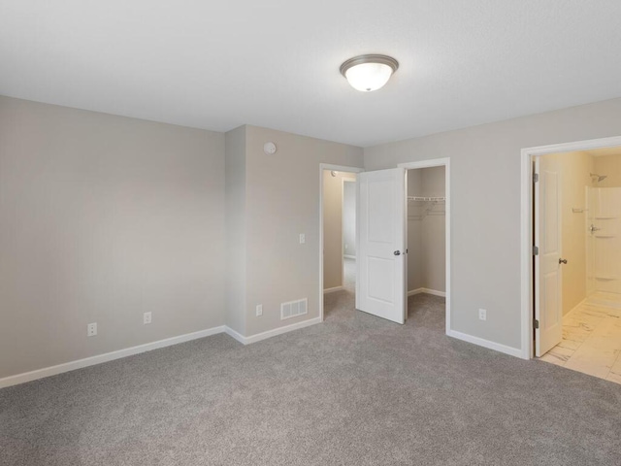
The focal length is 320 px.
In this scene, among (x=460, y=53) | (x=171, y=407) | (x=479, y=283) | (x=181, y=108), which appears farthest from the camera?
(x=479, y=283)

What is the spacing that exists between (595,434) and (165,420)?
2900 mm

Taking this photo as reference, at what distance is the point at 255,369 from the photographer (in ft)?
9.95

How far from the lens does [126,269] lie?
130 inches

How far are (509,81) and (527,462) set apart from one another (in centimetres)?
253

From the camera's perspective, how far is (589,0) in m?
1.50

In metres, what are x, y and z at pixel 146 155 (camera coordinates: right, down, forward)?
(-1.73, -0.81, 3.39)

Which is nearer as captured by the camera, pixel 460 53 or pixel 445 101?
pixel 460 53

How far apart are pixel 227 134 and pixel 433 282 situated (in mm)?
4364

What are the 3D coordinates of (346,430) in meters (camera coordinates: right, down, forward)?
(0.24, 1.32, 2.16)

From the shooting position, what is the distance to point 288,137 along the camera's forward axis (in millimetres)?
3943

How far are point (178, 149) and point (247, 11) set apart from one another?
2328mm

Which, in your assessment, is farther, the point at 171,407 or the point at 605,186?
the point at 605,186

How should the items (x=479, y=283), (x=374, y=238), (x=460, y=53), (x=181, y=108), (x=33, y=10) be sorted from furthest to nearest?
(x=374, y=238), (x=479, y=283), (x=181, y=108), (x=460, y=53), (x=33, y=10)

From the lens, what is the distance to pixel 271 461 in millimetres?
1902

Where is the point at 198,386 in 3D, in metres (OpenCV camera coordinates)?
(-0.95, 1.30, 2.72)

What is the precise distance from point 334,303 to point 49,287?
368 cm

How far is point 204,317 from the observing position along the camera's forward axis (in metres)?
3.86

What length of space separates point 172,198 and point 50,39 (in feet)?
6.16

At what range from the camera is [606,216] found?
506cm

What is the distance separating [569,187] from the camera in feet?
13.8

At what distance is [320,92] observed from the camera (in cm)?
264
